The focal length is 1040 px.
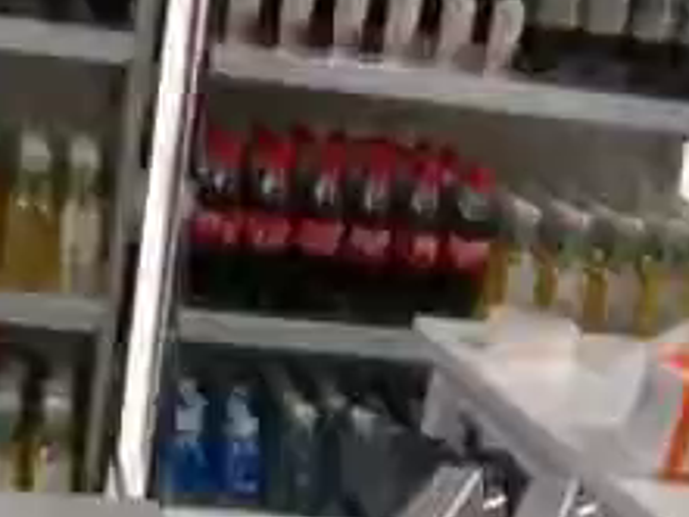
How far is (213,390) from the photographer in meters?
1.567

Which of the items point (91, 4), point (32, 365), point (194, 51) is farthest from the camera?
point (32, 365)

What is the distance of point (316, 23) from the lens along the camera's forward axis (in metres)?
1.437

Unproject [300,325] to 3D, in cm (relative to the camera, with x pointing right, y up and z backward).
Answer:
(-6.5, -9.0, -141.7)

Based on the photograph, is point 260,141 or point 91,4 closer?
point 91,4

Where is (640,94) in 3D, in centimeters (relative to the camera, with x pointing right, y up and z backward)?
(40.7, 23.4, -158.4)

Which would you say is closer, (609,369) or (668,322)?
(609,369)

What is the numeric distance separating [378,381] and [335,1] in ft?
1.989

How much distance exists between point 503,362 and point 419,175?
1.309ft

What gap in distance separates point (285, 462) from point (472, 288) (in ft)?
1.190

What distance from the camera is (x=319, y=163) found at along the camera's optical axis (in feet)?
4.798

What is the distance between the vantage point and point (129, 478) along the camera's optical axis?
130.5 cm

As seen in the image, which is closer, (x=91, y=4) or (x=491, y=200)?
(x=91, y=4)

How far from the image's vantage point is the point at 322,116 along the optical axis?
1710 millimetres

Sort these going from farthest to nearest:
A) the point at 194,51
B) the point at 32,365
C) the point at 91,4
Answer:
the point at 32,365 > the point at 91,4 > the point at 194,51

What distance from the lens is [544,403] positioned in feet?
3.514

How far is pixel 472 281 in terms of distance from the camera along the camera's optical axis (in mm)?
1531

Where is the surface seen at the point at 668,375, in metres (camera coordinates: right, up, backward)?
(0.259, -0.096, -0.931)

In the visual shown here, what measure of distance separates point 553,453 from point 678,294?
0.698m

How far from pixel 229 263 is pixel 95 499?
0.802 meters

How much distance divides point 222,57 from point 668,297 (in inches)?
28.78

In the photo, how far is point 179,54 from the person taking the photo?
1196 mm

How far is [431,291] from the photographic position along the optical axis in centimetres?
152.1
